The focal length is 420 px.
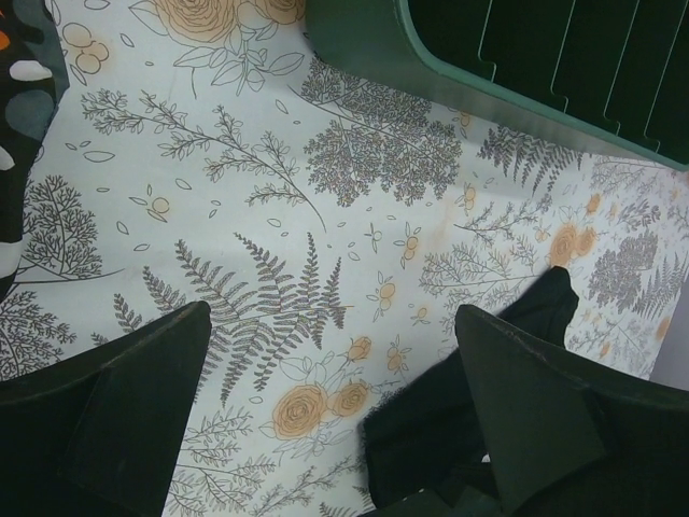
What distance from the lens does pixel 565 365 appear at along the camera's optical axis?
0.293 ft

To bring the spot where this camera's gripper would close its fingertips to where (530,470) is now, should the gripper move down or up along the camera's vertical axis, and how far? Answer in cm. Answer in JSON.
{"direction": "down", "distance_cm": 2.9}

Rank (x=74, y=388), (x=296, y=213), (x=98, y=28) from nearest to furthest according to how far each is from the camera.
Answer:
(x=74, y=388)
(x=98, y=28)
(x=296, y=213)

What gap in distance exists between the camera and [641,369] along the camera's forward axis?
0.618 m

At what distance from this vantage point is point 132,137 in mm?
180

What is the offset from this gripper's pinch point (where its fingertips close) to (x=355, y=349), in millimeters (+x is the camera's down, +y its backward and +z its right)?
(41, -138, 15)

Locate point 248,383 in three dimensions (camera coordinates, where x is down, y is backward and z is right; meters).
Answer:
(0.071, -0.248, -0.052)

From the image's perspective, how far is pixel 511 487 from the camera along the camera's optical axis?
10.4 centimetres

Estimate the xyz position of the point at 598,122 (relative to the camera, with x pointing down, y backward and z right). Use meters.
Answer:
(-0.084, -0.250, 0.157)

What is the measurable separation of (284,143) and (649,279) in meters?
0.543

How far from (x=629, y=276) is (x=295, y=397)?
1.461ft

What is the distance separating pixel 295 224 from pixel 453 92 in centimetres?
10.4

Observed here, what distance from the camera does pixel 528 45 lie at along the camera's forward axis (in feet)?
0.734

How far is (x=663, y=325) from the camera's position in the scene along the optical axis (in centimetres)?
61.6

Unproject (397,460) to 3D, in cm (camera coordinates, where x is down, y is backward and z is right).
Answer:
(15.2, -32.3, 4.8)

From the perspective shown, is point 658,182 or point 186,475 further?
point 658,182

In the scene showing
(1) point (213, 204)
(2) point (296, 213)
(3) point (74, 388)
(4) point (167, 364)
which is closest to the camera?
(3) point (74, 388)

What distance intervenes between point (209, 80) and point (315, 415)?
21.3 cm

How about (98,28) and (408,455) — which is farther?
(408,455)

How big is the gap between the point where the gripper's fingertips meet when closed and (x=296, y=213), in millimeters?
97

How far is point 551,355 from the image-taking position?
96mm

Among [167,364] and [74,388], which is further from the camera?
[167,364]

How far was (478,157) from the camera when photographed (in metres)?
0.300

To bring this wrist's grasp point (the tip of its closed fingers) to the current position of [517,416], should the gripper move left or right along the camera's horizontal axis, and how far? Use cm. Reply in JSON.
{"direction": "right", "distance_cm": 4.5}

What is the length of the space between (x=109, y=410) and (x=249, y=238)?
144 mm

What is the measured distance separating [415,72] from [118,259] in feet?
0.499

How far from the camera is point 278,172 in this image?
221mm
